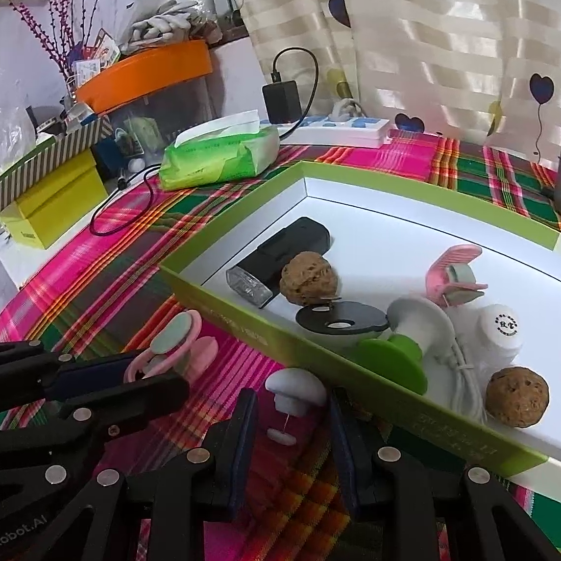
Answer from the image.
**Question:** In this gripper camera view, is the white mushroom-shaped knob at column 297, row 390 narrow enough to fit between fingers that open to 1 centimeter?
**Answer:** no

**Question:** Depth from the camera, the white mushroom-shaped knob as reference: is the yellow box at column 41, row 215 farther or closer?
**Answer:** farther

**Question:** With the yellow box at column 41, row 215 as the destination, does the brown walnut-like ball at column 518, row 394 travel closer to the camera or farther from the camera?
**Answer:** farther

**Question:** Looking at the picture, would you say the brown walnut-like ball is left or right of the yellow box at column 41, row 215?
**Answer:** right

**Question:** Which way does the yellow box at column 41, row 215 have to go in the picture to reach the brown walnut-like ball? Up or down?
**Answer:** down

